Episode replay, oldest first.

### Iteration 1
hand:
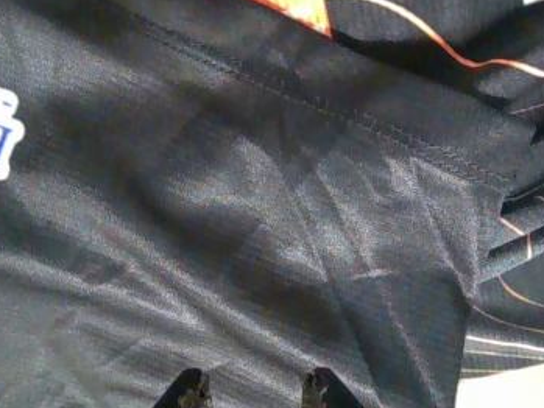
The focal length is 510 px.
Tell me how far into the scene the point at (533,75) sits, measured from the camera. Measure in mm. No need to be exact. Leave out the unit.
146
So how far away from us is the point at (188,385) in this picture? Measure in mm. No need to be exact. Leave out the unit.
83
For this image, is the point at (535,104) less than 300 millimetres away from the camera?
Yes
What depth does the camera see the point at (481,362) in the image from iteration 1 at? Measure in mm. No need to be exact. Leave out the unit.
200
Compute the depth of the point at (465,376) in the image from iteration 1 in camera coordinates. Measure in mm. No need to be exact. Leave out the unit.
204

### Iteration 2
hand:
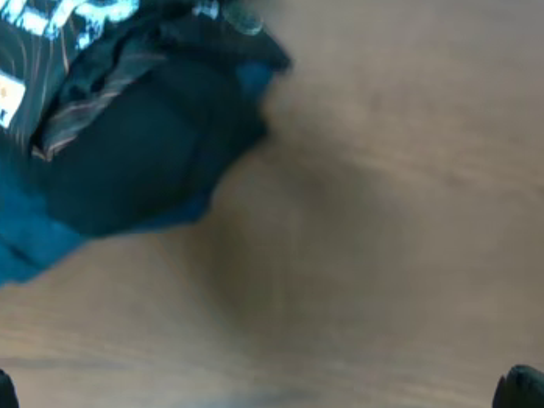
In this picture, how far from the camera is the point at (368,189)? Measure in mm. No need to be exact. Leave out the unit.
431
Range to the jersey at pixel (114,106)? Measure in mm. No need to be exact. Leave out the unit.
303
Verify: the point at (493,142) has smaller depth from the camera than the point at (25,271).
No
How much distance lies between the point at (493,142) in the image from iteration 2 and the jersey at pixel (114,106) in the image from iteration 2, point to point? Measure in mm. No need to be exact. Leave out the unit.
329
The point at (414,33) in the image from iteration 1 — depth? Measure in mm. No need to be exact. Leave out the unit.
142
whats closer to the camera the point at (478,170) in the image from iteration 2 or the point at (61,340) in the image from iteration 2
point at (61,340) in the image from iteration 2
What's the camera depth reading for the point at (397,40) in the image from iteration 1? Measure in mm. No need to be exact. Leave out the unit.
143
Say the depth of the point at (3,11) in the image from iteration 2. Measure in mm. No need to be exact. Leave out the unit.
301
